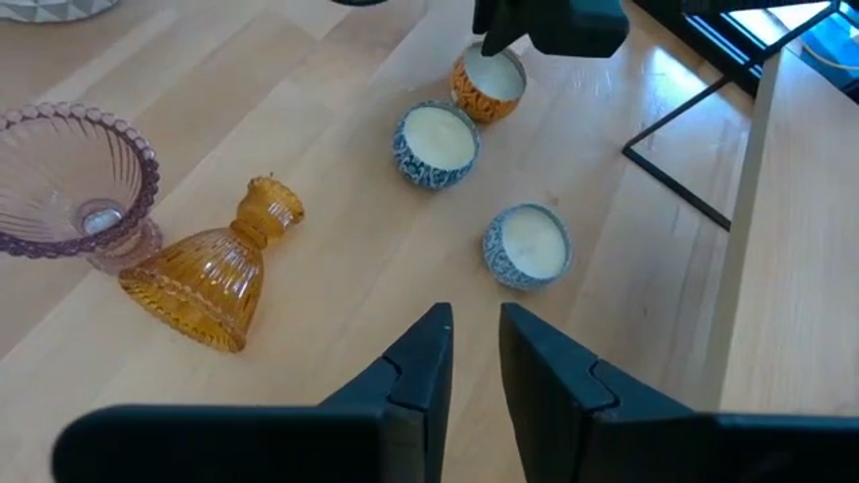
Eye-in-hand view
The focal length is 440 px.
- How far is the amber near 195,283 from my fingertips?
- Estimated at 0.159 meters.
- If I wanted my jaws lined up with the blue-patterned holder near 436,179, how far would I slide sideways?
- Roughly 0.009 meters left for the blue-patterned holder near 436,179.
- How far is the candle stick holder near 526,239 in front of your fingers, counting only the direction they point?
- That'd be 0.201 meters.
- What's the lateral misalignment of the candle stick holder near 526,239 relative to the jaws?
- About 0.057 meters right, I think.
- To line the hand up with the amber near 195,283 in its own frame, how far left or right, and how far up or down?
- The alignment correction needed for the amber near 195,283 in the tool frame is 0.125 meters left and 0.033 meters down.
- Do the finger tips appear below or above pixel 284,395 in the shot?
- In the shot, the finger tips are above pixel 284,395.
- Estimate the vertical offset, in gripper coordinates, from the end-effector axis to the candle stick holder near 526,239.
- In the tool frame, the vertical correction needed to align with the candle stick holder near 526,239 is 0.048 meters down.
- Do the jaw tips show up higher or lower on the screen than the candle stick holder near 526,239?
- The jaw tips are lower in the camera image.
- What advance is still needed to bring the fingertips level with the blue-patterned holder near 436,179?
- 0.211 meters.
